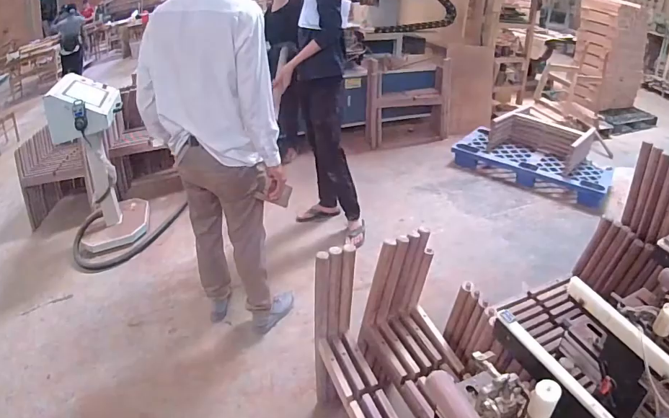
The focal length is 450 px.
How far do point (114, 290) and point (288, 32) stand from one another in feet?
5.644

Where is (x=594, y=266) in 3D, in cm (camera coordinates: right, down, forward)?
(96.2, 20.6, 144.6)

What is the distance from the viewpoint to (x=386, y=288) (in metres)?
1.388

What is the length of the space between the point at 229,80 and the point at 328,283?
71.0cm

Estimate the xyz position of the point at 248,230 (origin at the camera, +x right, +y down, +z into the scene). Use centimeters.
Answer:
(-34.6, 8.1, 175.7)

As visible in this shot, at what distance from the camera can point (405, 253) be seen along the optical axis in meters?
1.353

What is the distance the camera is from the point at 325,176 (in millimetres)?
2464

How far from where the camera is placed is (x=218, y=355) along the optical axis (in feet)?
5.922

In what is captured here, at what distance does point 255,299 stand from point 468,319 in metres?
0.976

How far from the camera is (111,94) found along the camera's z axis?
2348 mm

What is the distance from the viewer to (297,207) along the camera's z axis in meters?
2.721

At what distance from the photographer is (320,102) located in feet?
7.084

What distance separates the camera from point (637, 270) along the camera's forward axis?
1263mm

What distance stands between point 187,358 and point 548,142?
2762mm

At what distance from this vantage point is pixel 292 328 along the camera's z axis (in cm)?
193.4

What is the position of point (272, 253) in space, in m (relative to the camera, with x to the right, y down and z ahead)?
(-0.345, 0.236, 2.430)
